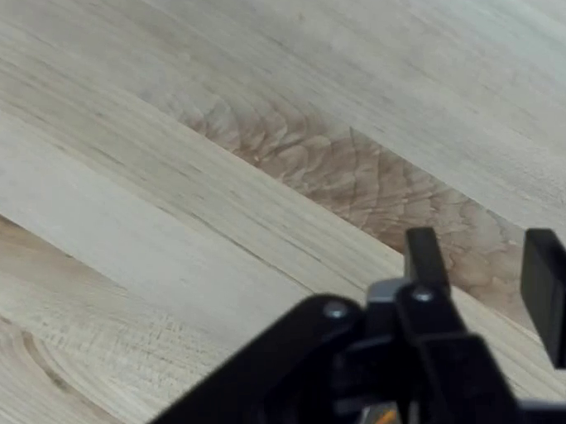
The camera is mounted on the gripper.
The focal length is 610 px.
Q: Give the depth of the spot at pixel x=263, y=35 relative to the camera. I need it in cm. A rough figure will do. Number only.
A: 31
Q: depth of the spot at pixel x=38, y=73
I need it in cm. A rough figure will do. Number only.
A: 33
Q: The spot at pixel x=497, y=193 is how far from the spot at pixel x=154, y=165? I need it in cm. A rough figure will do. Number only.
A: 17
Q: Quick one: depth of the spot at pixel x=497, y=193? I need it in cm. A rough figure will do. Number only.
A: 30
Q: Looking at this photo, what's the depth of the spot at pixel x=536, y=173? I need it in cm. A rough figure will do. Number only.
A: 29
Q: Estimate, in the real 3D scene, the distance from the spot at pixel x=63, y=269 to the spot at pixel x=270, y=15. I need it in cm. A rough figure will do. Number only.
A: 16
